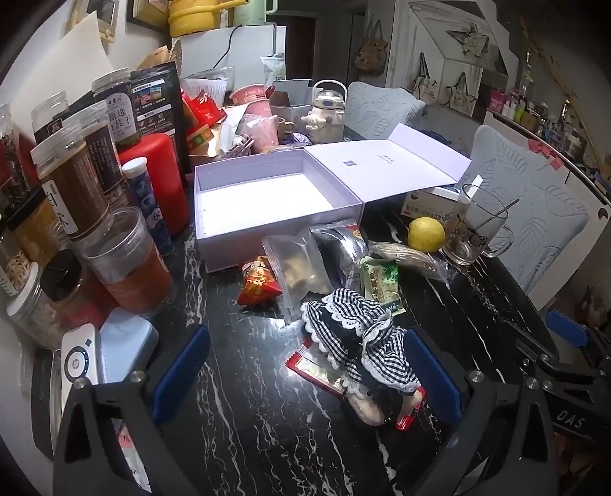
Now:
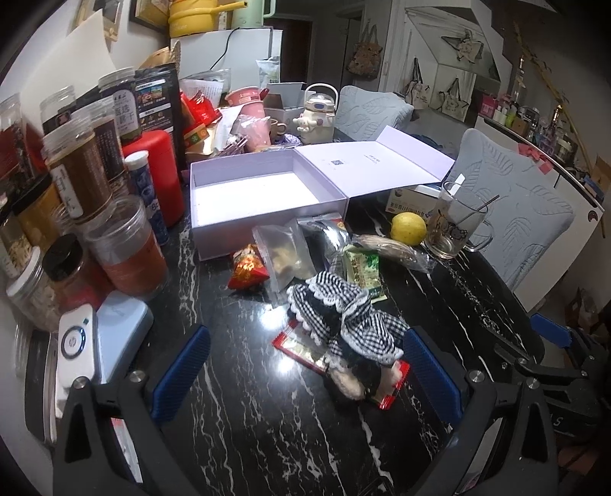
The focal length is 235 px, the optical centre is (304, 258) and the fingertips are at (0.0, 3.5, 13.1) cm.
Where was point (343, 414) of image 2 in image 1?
[359, 437]
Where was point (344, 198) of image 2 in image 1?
[359, 203]
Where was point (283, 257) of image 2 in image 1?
[296, 270]
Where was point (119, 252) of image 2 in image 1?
[119, 269]
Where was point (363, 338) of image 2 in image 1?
[384, 365]
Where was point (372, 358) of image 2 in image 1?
[395, 387]
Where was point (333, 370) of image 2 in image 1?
[351, 395]
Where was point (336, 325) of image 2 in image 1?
[356, 350]
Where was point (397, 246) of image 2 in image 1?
[416, 256]
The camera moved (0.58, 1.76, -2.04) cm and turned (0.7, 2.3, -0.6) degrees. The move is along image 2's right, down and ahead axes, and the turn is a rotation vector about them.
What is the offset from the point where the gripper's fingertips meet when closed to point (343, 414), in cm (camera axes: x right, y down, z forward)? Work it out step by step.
Match in image 1: (359, 437)
Lens distortion: too large to triangulate
Depth by eye ≈ 18.4 cm
Right of the camera ≈ 3.7 cm
Down from the camera ≈ 14.9 cm
Offset = (right, down, depth) - fingertips = (3.7, 14.9, 18.4) - (0.0, 3.5, 13.1) = (3.7, 11.4, 5.3) cm
If I closed now, would that point be between the fingertips? no
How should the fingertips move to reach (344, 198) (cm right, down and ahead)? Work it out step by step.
Match in image 1: (359, 203)
Lens distortion: small
Without the rotation = (359, 203) rotated by (-0.7, -2.3, 0.6) degrees = (350, 207)
Shift in y = 207 - 198 = 9 px, too small to triangulate
Depth by eye ≈ 33.3 cm
Right of the camera ≈ 5.9 cm
Down from the camera ≈ -8.7 cm
Offset = (right, down, depth) - fingertips = (5.9, -8.7, 33.3) - (0.0, 3.5, 13.1) = (5.9, -12.2, 20.2) cm
If I closed now, would that point be between the fingertips? no
